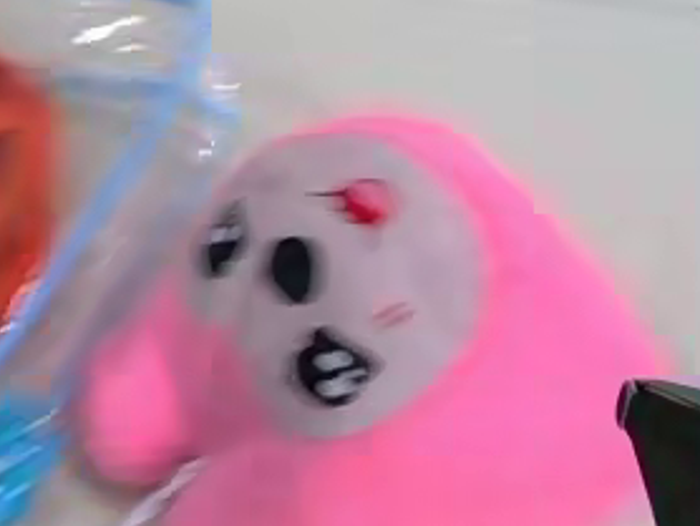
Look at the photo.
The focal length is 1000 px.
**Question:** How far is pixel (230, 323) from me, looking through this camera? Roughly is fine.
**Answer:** ~7 in

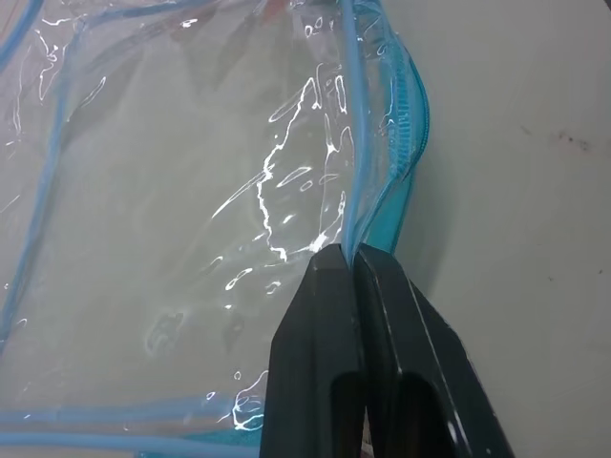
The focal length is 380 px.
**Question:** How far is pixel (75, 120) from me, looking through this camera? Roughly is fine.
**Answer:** ~8 in

